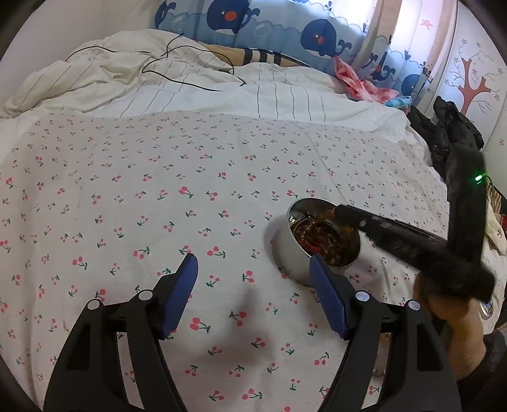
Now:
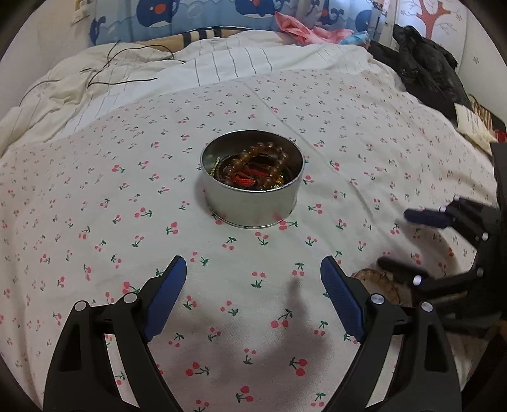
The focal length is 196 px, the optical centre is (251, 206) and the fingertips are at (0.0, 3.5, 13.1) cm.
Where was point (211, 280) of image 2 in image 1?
[277, 326]
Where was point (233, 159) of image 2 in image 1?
[304, 223]
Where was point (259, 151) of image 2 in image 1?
[325, 219]
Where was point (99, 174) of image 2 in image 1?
[159, 187]
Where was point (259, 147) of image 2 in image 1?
[325, 215]
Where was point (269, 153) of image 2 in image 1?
[333, 223]
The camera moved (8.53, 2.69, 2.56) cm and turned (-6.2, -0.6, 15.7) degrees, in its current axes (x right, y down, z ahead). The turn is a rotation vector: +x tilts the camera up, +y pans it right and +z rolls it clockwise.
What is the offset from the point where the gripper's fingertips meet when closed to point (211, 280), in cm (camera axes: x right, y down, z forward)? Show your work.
In image 1: (277, 326)
Lens distortion: too large to triangulate
Estimated depth ≈ 14.5 cm
Right of the camera ≈ -3.2 cm
Down from the camera ≈ 5.8 cm
From the fingertips = (right, down, depth) − fingertips = (-3.2, 5.8, 14.5) − (0.0, 3.5, 13.1) = (-3.2, 2.3, 1.4) cm
Would the fingertips close on that exact spot? no
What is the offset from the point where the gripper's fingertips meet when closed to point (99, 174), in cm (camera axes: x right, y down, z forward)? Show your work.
In image 1: (159, 187)
Lens distortion: too large to triangulate
Estimated depth ≈ 20.3 cm
Right of the camera ≈ -20.6 cm
Down from the camera ≈ -4.4 cm
From the fingertips = (right, down, depth) − fingertips = (-20.6, -4.4, 20.3) − (0.0, 3.5, 13.1) = (-20.6, -7.9, 7.2) cm
Would the fingertips close on that exact spot? no
